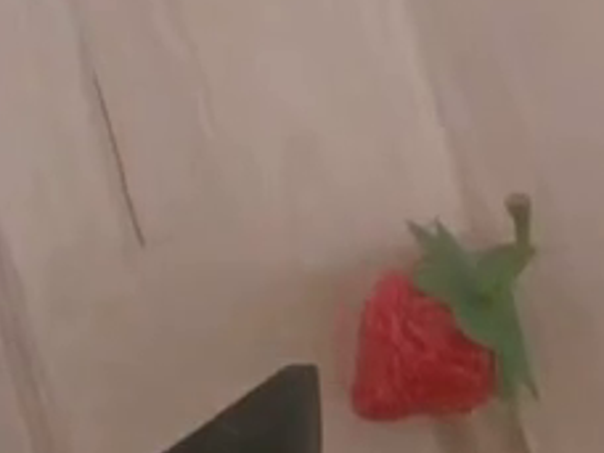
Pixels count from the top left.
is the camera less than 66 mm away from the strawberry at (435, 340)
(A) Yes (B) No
B
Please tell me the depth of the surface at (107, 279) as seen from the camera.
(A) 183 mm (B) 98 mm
A
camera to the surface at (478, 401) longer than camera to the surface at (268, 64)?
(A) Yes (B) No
B
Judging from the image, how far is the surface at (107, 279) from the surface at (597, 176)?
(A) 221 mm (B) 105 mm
B
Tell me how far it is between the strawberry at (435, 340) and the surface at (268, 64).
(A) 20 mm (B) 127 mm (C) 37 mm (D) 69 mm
D
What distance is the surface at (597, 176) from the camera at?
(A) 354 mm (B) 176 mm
B
